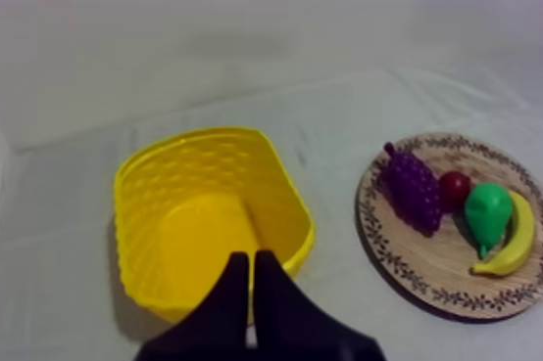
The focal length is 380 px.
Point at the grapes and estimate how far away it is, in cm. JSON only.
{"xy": [415, 188], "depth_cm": 45.1}
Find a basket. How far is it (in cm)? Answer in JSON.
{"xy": [206, 215], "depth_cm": 52.0}
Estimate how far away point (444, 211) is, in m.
0.472
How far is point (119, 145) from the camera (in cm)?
64.7
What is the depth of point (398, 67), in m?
0.735
